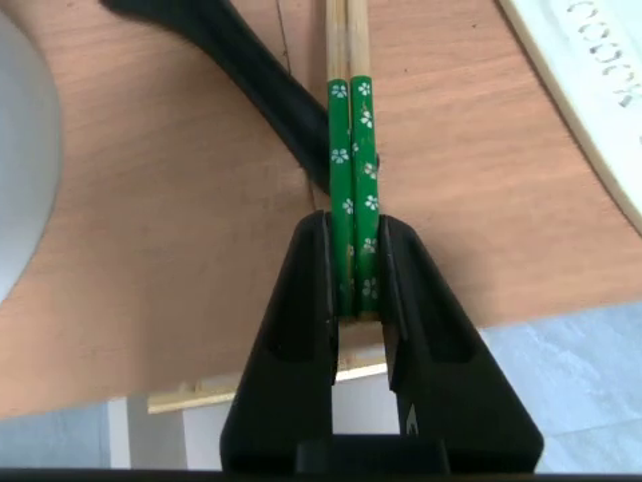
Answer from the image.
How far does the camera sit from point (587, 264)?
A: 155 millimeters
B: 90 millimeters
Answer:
A: 155 millimeters
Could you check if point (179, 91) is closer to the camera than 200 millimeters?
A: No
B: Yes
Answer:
B: Yes
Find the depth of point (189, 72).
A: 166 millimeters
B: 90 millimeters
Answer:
A: 166 millimeters
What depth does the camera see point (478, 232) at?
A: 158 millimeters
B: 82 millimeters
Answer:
A: 158 millimeters
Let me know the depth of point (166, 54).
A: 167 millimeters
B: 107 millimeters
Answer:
A: 167 millimeters
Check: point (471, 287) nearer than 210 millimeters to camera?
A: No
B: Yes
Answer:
B: Yes
